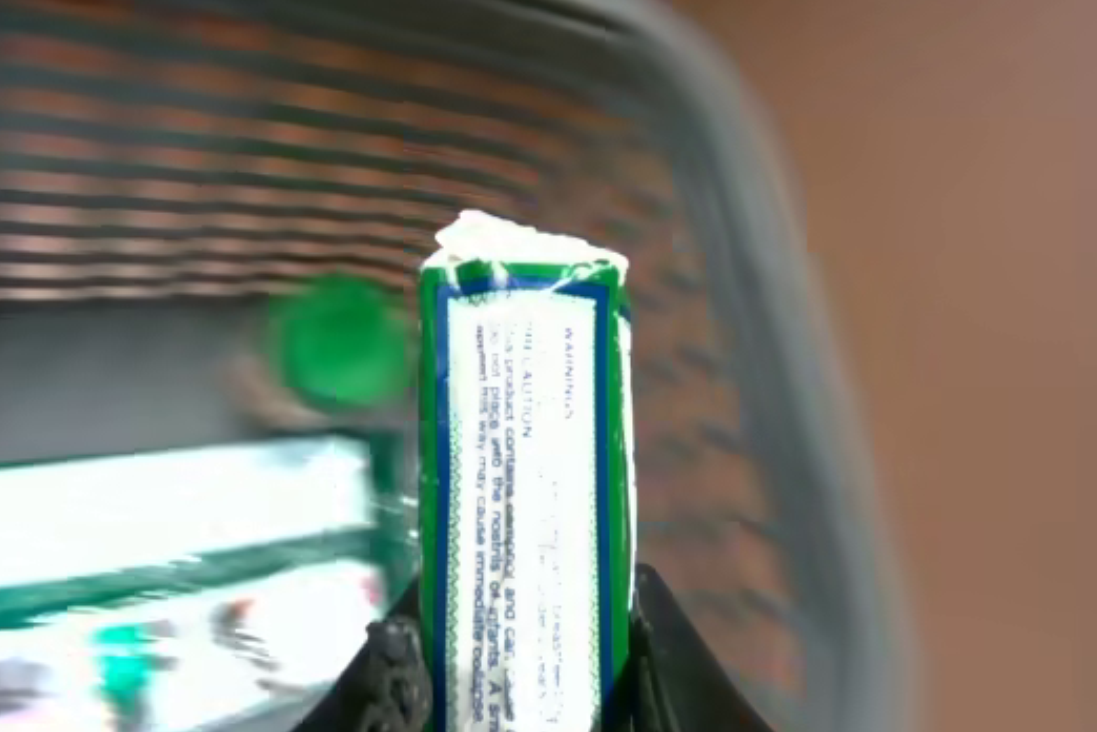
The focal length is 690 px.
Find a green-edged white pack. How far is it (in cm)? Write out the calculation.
Pixel: (520, 446)
Endpoints: (423, 476), (633, 476)
Span in the image = 633 - 423 = 210 px
Actual span ~ 2.5 cm
Depth = focal length * actual span / span in the image = 690 * 2.5 / 210 = 8.2 cm
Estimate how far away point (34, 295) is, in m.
0.293
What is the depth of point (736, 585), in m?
0.286
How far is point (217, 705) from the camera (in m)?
0.309
